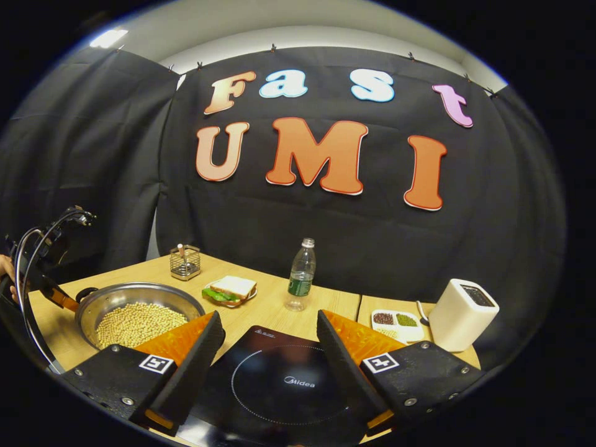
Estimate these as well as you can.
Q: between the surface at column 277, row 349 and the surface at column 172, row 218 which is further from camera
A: The surface at column 172, row 218.
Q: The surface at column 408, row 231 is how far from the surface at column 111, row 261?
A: About 1.40 m.
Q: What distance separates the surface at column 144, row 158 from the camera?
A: About 0.77 m.
